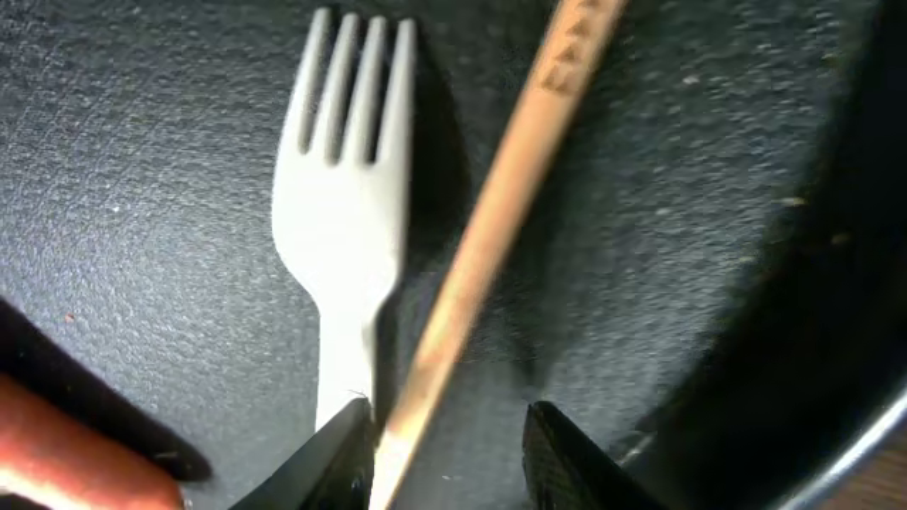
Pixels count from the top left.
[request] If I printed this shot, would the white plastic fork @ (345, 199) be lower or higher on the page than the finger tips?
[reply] Higher.
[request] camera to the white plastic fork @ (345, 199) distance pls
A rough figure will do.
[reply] About 9 cm.
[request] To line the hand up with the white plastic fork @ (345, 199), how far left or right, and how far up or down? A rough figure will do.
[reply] Left 2 cm, then up 4 cm.
